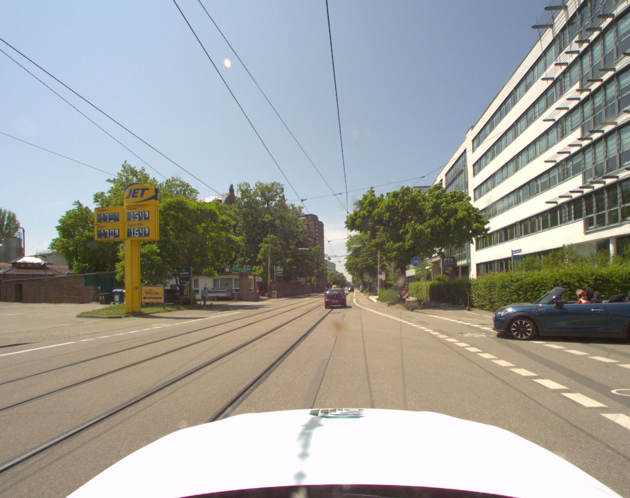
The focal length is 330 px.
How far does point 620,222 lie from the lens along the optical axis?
2226 centimetres

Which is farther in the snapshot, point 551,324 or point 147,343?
point 147,343

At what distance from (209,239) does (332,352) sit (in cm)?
2807

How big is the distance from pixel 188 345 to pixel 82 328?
932 centimetres

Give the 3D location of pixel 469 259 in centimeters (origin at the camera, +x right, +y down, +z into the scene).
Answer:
(2041, 142, 4275)

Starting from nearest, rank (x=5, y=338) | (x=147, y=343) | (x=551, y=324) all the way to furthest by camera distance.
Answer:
(x=551, y=324), (x=147, y=343), (x=5, y=338)

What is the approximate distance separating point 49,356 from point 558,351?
1209 centimetres

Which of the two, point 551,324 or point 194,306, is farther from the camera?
point 194,306

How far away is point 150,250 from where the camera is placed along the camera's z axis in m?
26.1

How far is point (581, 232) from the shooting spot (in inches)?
852

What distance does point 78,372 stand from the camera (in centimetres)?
646

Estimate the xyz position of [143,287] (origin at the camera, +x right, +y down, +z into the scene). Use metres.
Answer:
(-12.08, 2.79, 24.08)

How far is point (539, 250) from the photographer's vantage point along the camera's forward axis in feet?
87.6

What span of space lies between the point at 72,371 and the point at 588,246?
92.7 ft

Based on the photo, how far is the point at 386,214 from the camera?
2275cm

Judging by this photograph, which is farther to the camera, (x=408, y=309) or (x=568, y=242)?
(x=568, y=242)

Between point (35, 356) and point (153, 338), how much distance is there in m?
3.19

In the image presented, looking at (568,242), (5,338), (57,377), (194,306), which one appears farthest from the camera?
(194,306)

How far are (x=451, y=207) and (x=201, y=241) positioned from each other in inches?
915

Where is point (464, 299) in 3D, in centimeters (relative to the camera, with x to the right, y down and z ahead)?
(996, 330, 2124)

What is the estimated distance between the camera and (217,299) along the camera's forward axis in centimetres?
4007

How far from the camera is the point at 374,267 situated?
5852cm

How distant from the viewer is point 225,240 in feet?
109
